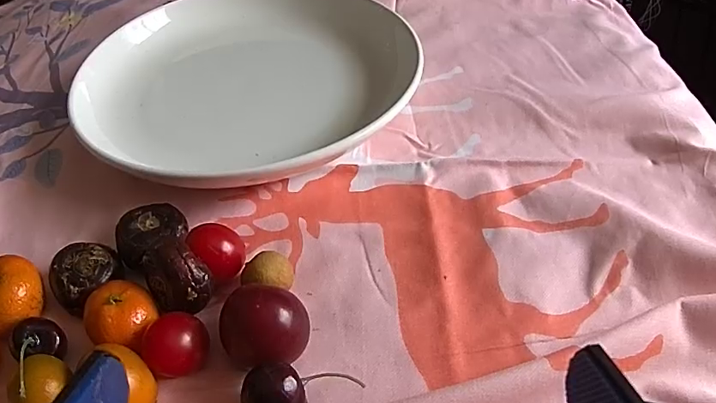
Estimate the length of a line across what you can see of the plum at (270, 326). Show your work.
Actual size ≈ 4.0 cm
Edges: (218, 326), (309, 326)
Size in the image = 309 - 218 = 91 px
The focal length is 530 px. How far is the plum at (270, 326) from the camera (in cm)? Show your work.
Distance = focal length · actual size / size in the image = 530 · 4.0 / 91 = 23.3 cm
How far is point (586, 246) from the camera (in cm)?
27.1
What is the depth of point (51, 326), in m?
0.224
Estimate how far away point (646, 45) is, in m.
0.419
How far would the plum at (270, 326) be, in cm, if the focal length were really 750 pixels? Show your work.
Distance = focal length · actual size / size in the image = 750 · 4.0 / 91 = 33.0 cm
